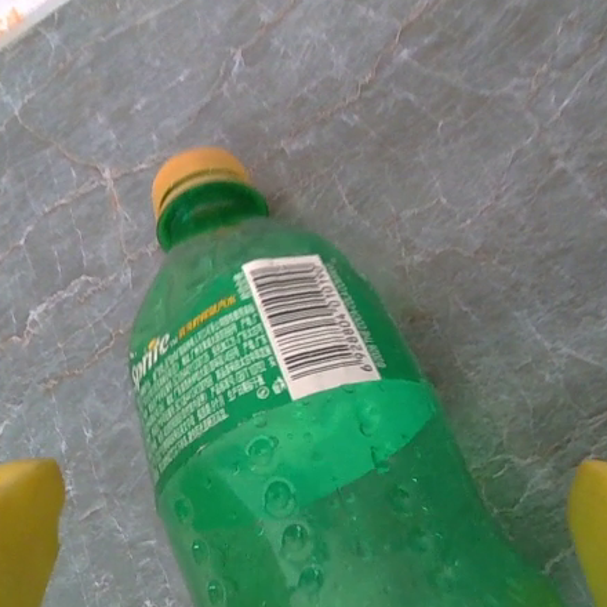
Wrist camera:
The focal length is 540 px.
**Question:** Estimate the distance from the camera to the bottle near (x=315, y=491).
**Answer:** 8.2cm

